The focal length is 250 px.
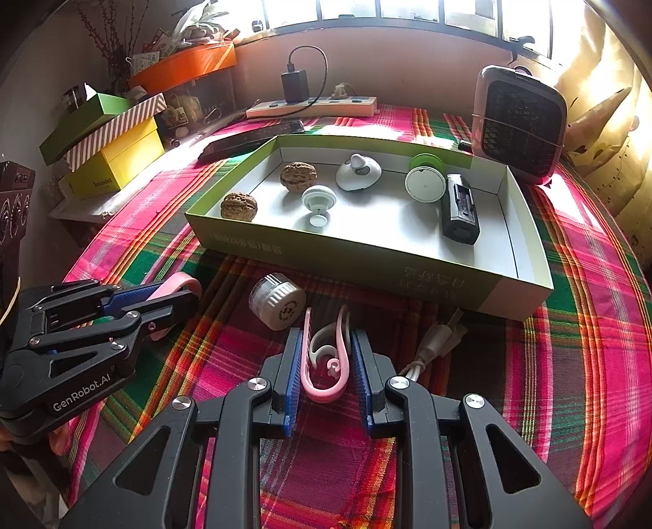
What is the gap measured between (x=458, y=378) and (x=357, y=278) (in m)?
0.079

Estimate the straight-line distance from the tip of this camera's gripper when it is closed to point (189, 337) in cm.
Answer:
8.6

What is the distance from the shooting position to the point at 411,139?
0.959 ft

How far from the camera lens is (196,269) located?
174 millimetres

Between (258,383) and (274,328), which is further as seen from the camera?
(274,328)

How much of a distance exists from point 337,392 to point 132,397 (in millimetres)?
133

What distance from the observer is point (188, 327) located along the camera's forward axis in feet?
0.468

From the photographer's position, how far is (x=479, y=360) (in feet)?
0.364

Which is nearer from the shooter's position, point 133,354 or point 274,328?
point 133,354

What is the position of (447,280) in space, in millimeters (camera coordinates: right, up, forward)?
(62, -4, 116)

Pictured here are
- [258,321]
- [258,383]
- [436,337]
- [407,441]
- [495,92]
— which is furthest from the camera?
[495,92]

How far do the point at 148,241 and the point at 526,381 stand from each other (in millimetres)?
328

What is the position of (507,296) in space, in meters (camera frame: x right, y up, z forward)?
(0.097, -0.012, 0.107)

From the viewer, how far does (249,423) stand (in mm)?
60

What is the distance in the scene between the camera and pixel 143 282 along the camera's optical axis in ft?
0.572

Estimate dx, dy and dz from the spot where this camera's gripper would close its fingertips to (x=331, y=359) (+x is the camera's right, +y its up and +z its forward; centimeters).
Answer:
(0.2, -0.3, -2.0)

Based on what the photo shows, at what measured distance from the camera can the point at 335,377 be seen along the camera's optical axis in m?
0.104

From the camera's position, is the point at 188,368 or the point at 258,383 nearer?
the point at 258,383

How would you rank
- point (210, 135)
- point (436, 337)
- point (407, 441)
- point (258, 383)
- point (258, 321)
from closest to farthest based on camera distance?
point (407, 441), point (258, 383), point (436, 337), point (258, 321), point (210, 135)

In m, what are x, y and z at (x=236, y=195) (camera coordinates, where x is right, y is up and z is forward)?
(-0.068, 0.061, 0.182)

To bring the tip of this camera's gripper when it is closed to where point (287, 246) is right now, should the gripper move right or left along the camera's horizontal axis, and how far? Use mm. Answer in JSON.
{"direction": "left", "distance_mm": 22}

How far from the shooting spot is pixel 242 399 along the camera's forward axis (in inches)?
2.73

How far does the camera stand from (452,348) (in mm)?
117

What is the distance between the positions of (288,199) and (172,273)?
0.118m

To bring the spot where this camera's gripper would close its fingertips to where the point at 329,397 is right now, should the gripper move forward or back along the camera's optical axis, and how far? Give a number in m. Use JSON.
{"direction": "back", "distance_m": 0.033}

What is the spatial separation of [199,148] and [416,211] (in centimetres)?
38.2

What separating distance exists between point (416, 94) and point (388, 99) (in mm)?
68
